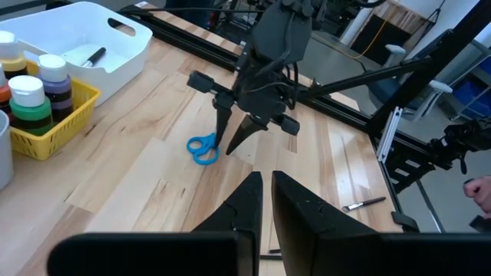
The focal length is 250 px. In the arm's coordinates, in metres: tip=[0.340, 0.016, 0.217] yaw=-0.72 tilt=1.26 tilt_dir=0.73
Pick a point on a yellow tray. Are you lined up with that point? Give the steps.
Yellow tray: at (38, 146)
Where the gripper would land if lowered vertically: below the image
Gap right in the image ≈ -0.196 m
Gap up in the image ≈ 0.138 m
Image right, in the arm's axes = (cos(yaw), sin(yaw)) = (cos(-0.72), sin(-0.72)) = (0.752, -0.659)
Image up, in the arm's axes = (-sin(yaw), cos(yaw)) = (0.659, 0.752)
Move = gap right × image right + gap up × image up = -0.196 × (0.752, -0.659) + 0.138 × (0.659, 0.752) = (-0.056, 0.233) m
New position = tip + move = (0.340, 0.016) + (-0.056, 0.233) = (0.284, 0.249) m
Length of the move = √((-0.056)² + 0.233²) = 0.240 m
Lined up (within 0.02 m)? 0.240 ≥ 0.02, so no
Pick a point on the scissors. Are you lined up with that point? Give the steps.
Scissors: at (207, 140)
Where the gripper would land if lowered vertically: below the image
Gap right in the image ≈ -0.007 m
Gap up in the image ≈ 0.265 m
Image right, in the arm's axes = (cos(yaw), sin(yaw)) = (cos(-0.72), sin(-0.72)) = (0.752, -0.659)
Image up, in the arm's axes = (-sin(yaw), cos(yaw)) = (0.659, 0.752)
Move = gap right × image right + gap up × image up = -0.007 × (0.752, -0.659) + 0.265 × (0.659, 0.752) = (0.169, 0.204) m
New position = tip + move = (0.340, 0.016) + (0.169, 0.204) = (0.509, 0.220) m
Length of the move = √(0.169² + 0.204²) = 0.265 m
Lined up (within 0.02 m)? 0.265 ≥ 0.02, so no
